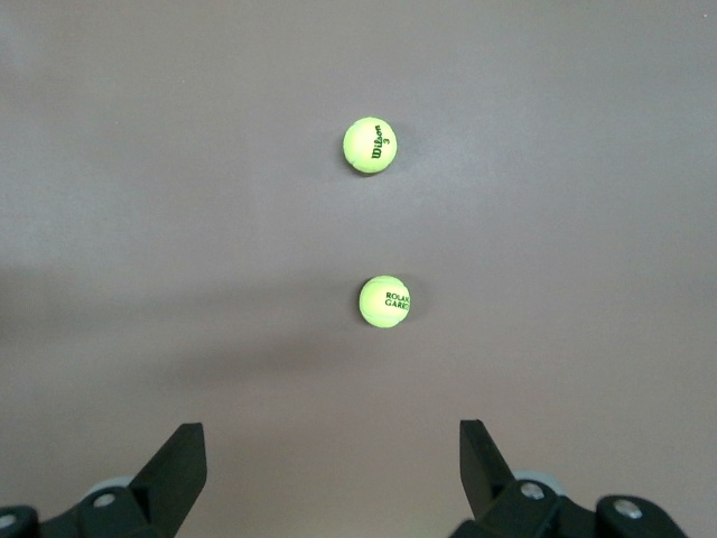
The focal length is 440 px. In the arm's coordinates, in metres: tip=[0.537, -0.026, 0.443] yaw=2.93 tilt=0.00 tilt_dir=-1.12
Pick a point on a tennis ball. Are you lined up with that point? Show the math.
Tennis ball: at (370, 139)
Going straight down, the gripper lands at: (351, 277)
Gap right in the image ≈ 0.027 m
Gap up in the image ≈ 0.178 m
Image right, in the arm's axes = (cos(yaw), sin(yaw)) = (cos(2.93), sin(2.93)) = (-0.978, 0.210)
Image up, in the arm's axes = (-sin(yaw), cos(yaw)) = (-0.210, -0.978)
Move = gap right × image right + gap up × image up = 0.027 × (-0.978, 0.210) + 0.178 × (-0.210, -0.978) = (-0.064, -0.168) m
New position = tip + move = (0.537, -0.026) + (-0.064, -0.168) = (0.473, -0.194) m
Length of the move = √((-0.064)² + (-0.168)²) = 0.180 m
Lined up (within 0.02 m)? 0.180 ≥ 0.02, so no
